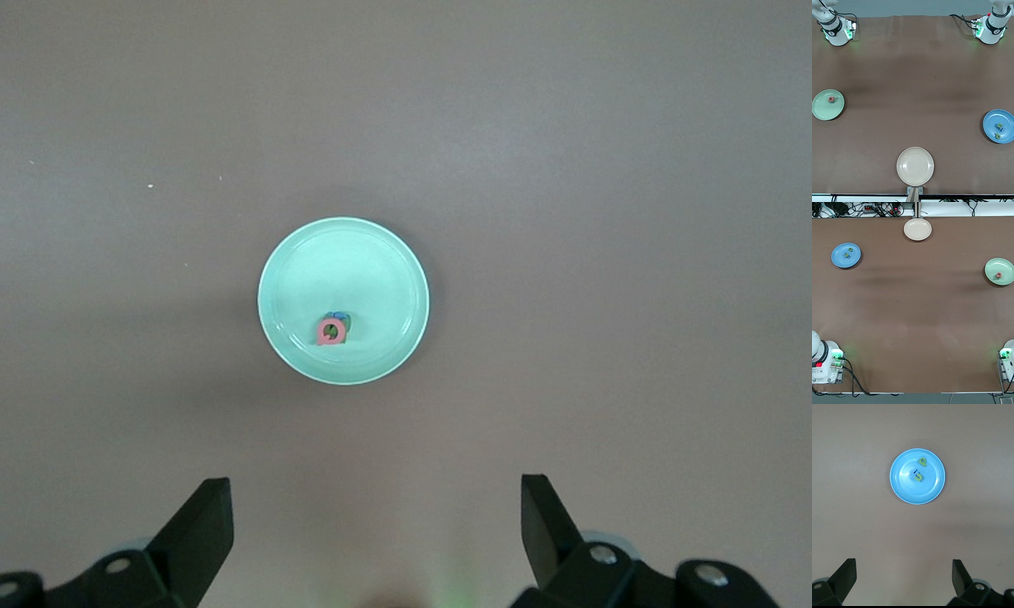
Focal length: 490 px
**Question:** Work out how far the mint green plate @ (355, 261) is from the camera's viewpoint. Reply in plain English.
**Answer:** The mint green plate @ (355, 261) sits about 58.0 cm away.

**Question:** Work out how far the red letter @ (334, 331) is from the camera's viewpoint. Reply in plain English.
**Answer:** The red letter @ (334, 331) sits about 57.1 cm away.

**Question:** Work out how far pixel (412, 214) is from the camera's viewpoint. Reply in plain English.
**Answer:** Pixel (412, 214) sits about 57.4 cm away.

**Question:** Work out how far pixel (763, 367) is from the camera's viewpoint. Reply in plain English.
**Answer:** Pixel (763, 367) sits about 61.6 cm away.

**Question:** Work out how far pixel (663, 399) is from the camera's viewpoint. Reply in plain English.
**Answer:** Pixel (663, 399) sits about 62.2 cm away.

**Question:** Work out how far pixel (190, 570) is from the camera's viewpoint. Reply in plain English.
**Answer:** Pixel (190, 570) sits about 12.0 cm away.

